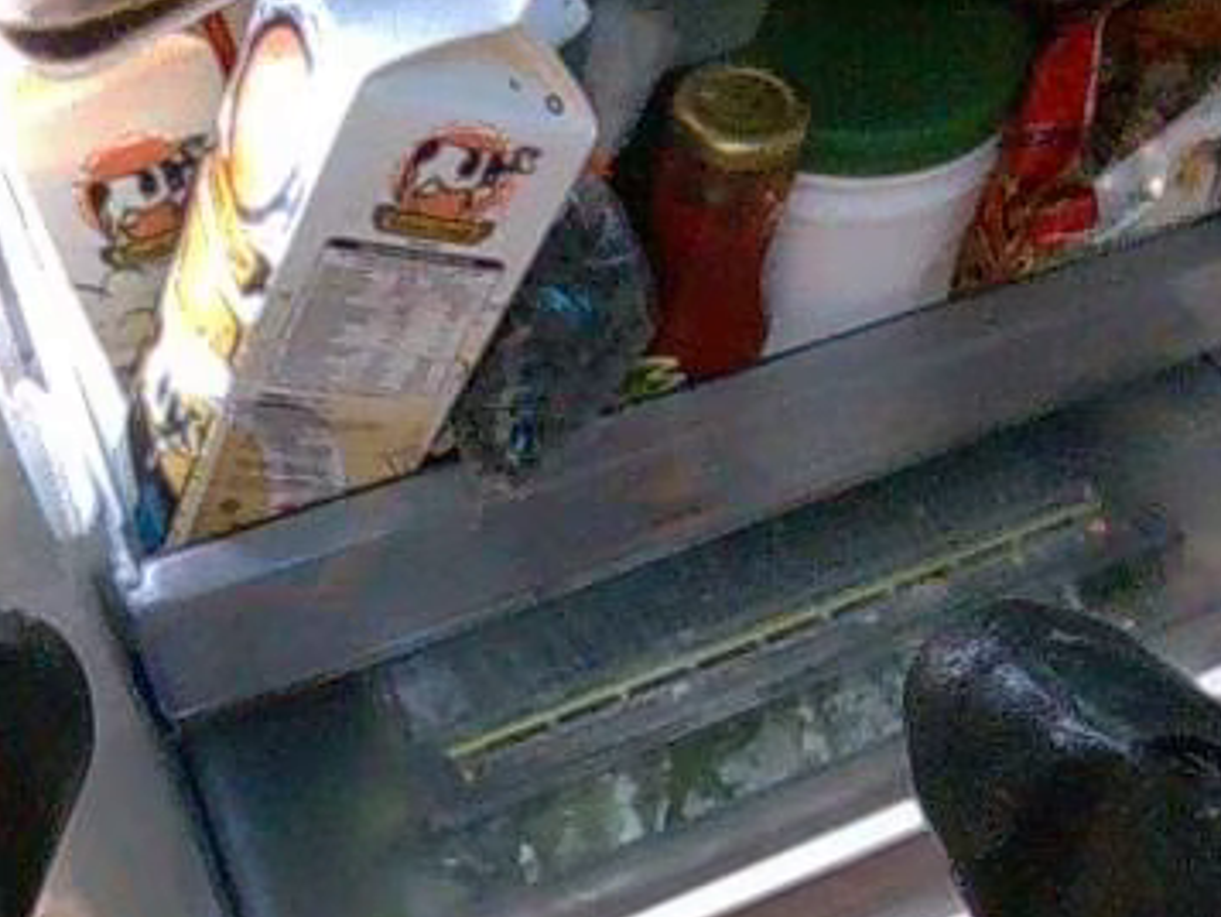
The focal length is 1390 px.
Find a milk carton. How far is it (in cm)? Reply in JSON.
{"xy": [405, 124], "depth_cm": 31.0}
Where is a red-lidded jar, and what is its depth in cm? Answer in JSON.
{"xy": [723, 176], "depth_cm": 37.6}
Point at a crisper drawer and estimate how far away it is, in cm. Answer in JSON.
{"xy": [600, 816], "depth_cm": 48.0}
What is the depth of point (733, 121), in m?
0.370
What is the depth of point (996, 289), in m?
0.446
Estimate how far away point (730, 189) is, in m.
0.379
